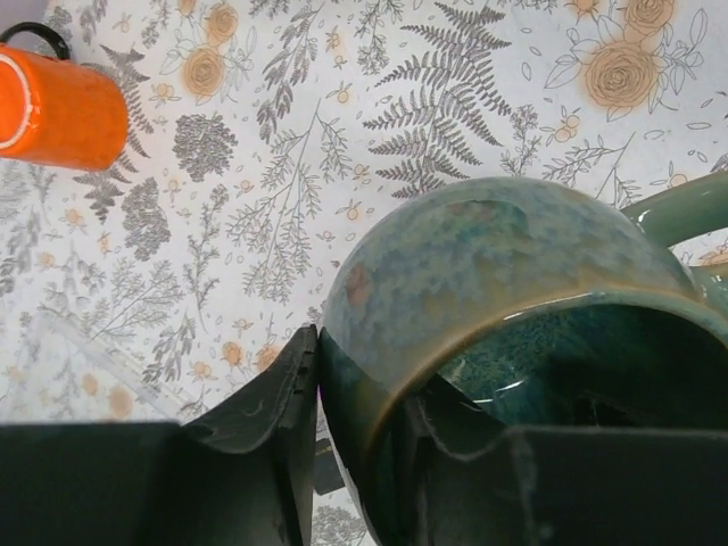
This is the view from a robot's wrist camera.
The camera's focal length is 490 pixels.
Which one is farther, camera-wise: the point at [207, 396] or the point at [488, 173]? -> point at [207, 396]
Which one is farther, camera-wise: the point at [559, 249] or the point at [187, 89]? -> point at [187, 89]
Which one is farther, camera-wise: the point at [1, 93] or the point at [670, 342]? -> point at [1, 93]
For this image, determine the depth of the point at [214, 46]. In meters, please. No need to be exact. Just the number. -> 0.40
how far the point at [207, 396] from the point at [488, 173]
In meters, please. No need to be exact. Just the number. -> 0.31
